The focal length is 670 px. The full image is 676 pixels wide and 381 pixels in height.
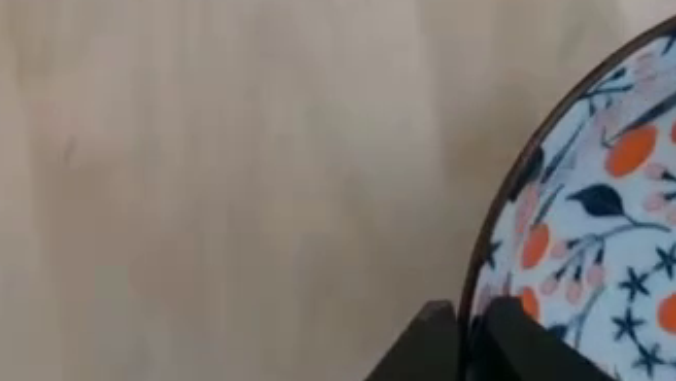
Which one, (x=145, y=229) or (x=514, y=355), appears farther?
(x=145, y=229)

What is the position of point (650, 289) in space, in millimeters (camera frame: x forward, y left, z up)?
(141, -68, -22)

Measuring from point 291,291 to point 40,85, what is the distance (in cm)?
7.4

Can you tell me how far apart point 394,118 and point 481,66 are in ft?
0.08

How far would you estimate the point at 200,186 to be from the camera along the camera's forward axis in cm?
15.7

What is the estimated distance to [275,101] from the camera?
0.16m

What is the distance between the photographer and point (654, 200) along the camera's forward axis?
5.41 inches

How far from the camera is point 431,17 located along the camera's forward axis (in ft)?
0.52

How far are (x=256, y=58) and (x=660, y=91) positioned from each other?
0.288 feet

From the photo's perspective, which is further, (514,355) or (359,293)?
(359,293)

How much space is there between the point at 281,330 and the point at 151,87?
0.207 feet

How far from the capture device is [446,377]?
0.246ft

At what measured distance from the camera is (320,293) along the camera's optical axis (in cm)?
15.6

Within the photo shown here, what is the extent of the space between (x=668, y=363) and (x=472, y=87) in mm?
77

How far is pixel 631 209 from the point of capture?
137 millimetres

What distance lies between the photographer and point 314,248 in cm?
15.6

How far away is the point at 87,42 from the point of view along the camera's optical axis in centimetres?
15.9

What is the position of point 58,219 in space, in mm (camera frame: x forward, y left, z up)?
(157, 63, -7)

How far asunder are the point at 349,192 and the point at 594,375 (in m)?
0.09

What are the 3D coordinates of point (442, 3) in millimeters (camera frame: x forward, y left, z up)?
(158, -25, 44)
